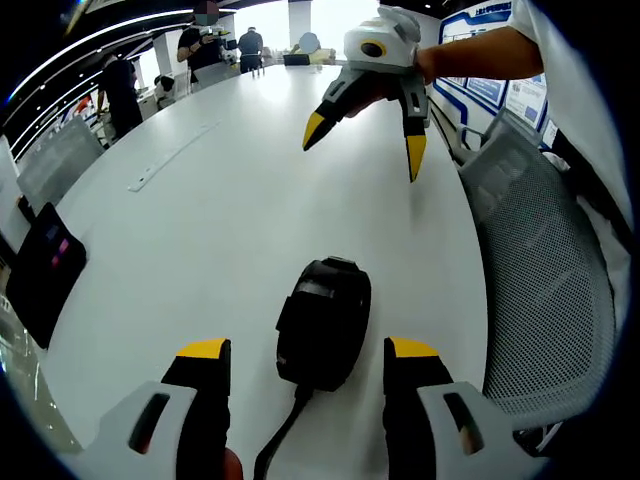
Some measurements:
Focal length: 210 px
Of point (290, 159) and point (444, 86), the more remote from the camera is point (444, 86).
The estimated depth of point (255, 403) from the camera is 0.136 metres.
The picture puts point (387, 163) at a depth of 0.339 metres.
